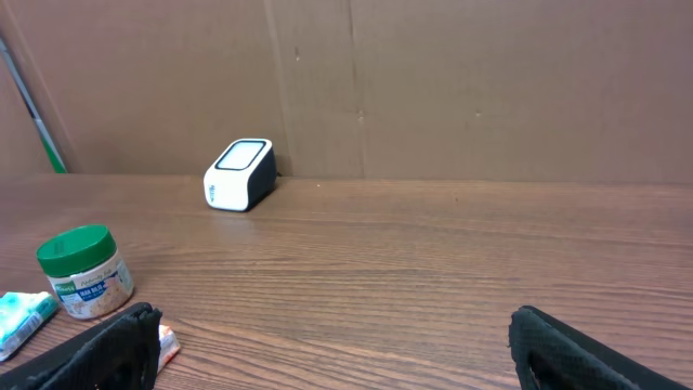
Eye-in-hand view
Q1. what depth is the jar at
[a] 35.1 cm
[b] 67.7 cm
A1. a

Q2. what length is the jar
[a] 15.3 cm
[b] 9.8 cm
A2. b

